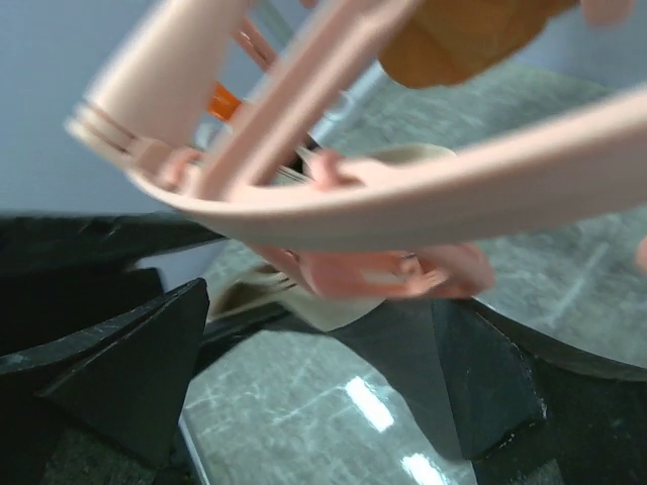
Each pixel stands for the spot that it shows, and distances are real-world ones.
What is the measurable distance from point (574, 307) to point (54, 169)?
2.096 feet

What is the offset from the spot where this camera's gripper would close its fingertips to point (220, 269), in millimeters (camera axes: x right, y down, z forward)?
(-188, 32, 548)

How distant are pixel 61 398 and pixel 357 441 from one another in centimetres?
44.1

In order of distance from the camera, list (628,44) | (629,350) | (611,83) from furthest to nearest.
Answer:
1. (611,83)
2. (628,44)
3. (629,350)

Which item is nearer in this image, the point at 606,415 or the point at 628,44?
the point at 606,415

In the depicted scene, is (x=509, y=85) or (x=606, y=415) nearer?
(x=606, y=415)

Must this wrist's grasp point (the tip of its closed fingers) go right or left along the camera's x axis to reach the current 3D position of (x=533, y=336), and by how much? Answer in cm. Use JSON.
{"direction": "right", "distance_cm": 5.2}

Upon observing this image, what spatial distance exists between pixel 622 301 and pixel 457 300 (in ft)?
1.15

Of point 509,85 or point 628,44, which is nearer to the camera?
point 628,44

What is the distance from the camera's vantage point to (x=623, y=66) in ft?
1.42

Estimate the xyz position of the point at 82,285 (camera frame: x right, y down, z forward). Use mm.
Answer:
(-100, 18, 159)

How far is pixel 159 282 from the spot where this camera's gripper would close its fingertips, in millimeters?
100

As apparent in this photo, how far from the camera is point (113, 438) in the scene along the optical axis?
8.7cm

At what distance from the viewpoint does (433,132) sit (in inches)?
22.34

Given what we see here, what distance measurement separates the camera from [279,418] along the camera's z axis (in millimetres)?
520

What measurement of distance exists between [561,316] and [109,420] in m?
0.42

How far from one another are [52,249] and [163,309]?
2.21 inches

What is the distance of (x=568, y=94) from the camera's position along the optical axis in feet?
1.58

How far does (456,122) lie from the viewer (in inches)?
21.78

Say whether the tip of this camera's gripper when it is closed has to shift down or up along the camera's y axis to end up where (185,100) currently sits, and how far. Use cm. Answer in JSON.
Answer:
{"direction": "up", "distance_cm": 6.0}

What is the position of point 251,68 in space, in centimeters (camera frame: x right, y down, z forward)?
(-12.0, -25.9, 59.4)

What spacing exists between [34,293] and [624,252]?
0.47 metres

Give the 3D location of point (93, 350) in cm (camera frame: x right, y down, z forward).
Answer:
(-5.0, 2.3, 8.3)

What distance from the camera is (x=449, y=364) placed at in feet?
0.41

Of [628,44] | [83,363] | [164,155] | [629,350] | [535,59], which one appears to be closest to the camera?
[83,363]

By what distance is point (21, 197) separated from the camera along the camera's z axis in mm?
511

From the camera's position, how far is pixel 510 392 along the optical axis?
8.2cm
